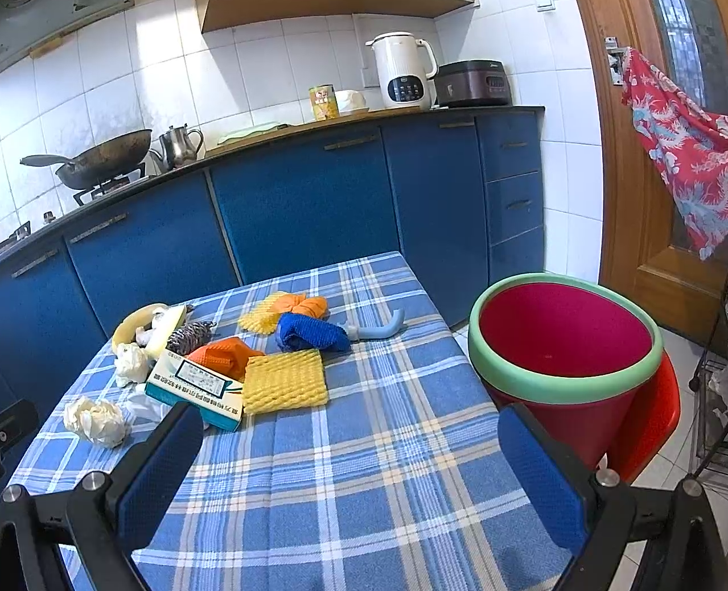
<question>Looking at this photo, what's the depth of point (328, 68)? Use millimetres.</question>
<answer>1211 millimetres</answer>
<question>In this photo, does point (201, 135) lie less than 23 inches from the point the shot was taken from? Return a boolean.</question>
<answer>false</answer>
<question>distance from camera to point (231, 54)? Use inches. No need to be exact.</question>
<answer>40 inches</answer>
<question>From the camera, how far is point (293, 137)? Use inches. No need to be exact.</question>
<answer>30 inches</answer>
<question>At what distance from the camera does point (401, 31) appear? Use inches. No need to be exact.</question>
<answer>50 inches</answer>
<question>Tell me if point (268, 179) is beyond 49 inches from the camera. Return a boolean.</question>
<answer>false</answer>
